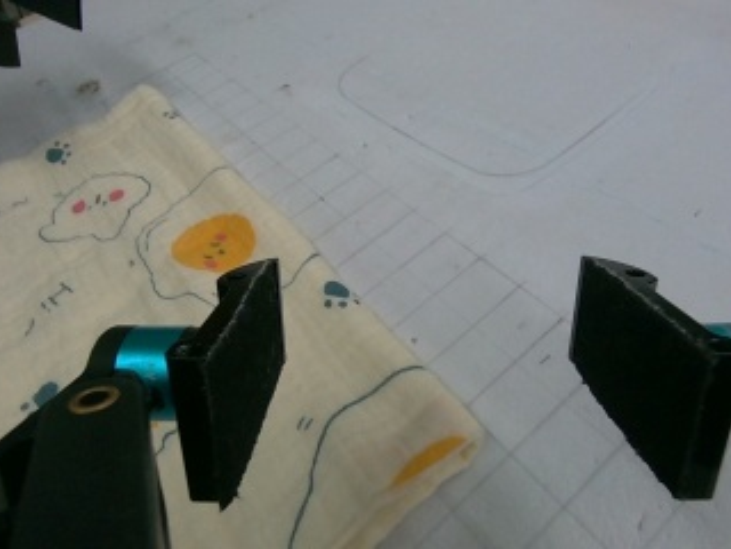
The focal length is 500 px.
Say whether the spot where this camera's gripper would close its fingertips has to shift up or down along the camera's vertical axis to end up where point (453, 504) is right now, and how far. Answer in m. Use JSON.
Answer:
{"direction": "down", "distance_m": 0.059}

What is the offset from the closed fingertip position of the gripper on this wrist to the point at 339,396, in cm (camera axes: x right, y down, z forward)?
(-2.0, 3.5, 5.5)

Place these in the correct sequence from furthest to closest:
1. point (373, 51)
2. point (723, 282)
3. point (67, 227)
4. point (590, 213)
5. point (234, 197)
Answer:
point (373, 51) > point (67, 227) > point (234, 197) > point (590, 213) > point (723, 282)

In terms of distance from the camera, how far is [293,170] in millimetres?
248

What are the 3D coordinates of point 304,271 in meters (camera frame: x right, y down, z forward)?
(-0.024, -0.001, 0.199)

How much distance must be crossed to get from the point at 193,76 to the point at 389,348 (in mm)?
252

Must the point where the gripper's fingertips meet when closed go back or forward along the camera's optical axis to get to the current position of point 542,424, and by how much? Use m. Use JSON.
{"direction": "forward", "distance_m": 0.038}

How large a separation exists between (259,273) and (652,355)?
0.068 metres

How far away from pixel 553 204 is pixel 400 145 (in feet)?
0.265

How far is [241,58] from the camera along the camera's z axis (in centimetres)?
33.2

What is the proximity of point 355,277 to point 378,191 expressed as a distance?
49 millimetres

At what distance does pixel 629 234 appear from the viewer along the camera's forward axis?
0.185 metres

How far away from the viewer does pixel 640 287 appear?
8.2cm

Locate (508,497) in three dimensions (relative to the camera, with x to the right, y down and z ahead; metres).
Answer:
(0.041, 0.063, 0.139)

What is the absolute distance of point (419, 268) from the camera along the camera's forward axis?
0.195m

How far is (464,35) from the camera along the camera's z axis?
0.295 meters

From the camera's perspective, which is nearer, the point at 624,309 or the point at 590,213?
the point at 624,309

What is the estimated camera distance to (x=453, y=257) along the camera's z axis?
195mm

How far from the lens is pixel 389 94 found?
271mm

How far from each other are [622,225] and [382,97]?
0.476 ft

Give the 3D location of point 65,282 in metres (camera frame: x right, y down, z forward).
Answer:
(-0.138, 0.004, 0.231)

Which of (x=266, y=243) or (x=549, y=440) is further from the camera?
(x=266, y=243)

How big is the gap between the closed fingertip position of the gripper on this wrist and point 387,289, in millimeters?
80

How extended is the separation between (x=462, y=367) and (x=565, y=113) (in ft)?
0.467

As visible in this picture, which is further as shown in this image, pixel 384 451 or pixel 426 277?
pixel 426 277

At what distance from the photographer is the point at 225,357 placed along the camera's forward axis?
0.076 m

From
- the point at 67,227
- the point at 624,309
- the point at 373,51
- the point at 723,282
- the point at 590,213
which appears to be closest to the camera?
the point at 624,309
